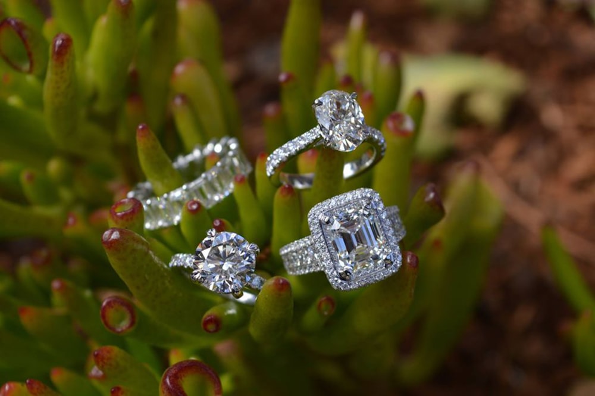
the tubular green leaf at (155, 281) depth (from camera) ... 15.8 cm
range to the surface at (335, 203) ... 16.4 cm
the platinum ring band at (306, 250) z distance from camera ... 16.6 cm
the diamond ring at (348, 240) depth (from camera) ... 16.6 cm
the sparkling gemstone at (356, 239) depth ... 16.6 cm
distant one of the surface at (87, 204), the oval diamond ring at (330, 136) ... the surface at (87, 204)
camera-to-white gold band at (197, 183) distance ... 17.5 cm
